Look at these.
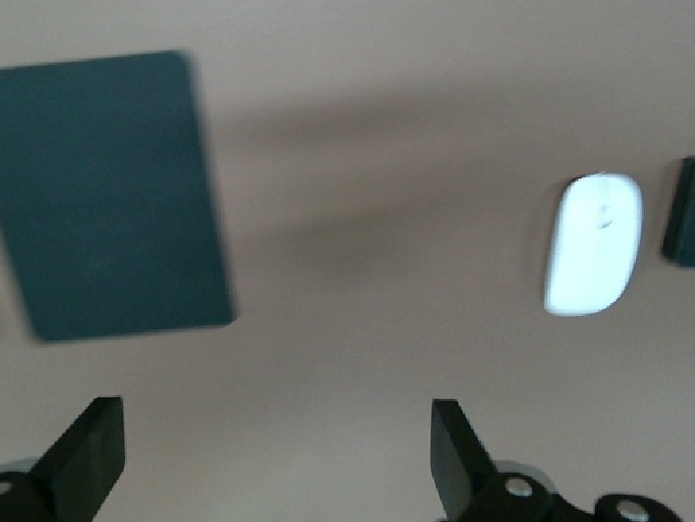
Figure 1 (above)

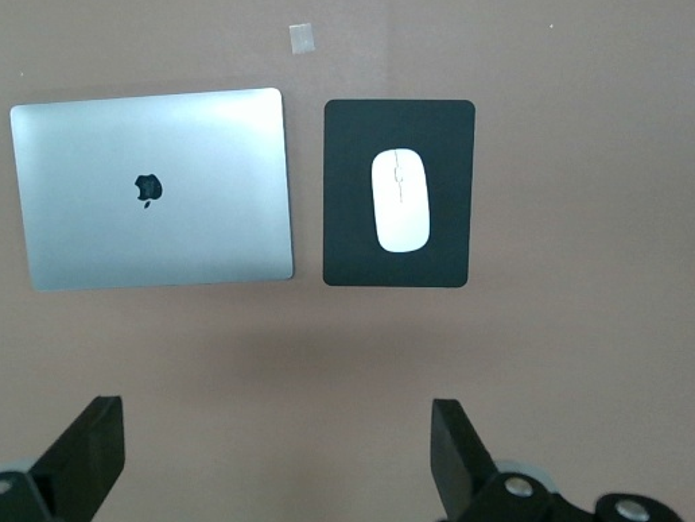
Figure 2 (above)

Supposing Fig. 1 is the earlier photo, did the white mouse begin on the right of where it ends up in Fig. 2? Yes
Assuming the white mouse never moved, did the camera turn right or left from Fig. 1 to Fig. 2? Right
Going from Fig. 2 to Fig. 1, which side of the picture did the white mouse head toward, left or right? Right
